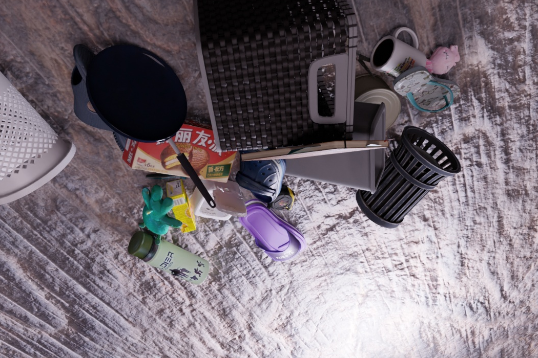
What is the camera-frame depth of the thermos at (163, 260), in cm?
127.0
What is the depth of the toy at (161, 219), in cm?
113.7
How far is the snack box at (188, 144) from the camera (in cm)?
99.8
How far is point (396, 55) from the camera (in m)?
0.962
